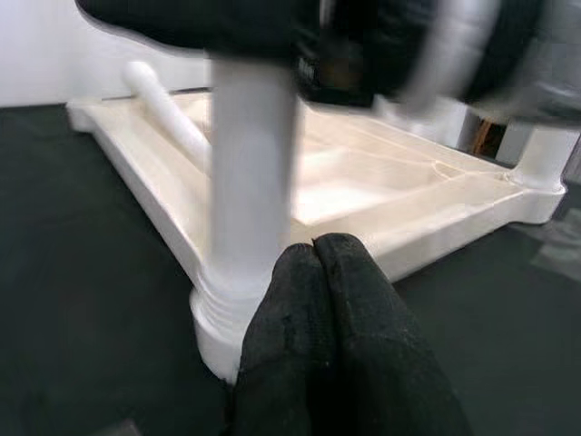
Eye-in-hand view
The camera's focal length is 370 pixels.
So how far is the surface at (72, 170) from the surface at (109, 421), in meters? 0.259
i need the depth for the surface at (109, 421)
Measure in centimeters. 15.9
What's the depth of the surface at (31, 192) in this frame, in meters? 0.303
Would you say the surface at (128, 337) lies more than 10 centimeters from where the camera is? yep
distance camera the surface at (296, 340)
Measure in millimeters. 59
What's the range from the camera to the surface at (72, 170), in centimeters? 34.1
